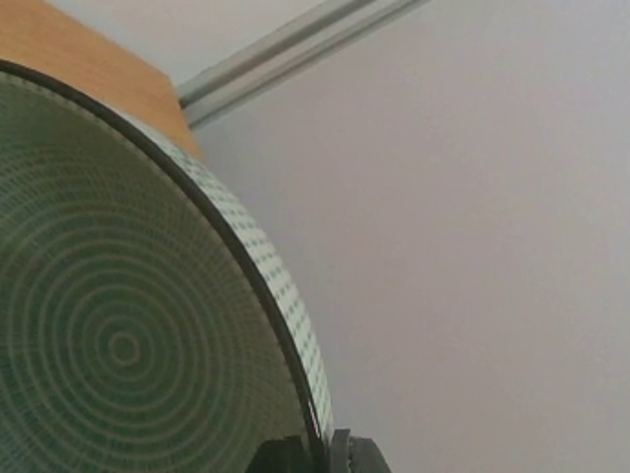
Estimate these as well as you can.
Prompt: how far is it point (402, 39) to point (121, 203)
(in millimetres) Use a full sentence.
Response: The actual distance between point (402, 39) and point (121, 203) is close to 454 mm.

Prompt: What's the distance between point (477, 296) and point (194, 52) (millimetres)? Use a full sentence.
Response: The direct distance between point (477, 296) and point (194, 52) works out to 273 mm.

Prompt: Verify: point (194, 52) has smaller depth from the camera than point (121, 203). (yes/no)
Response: No

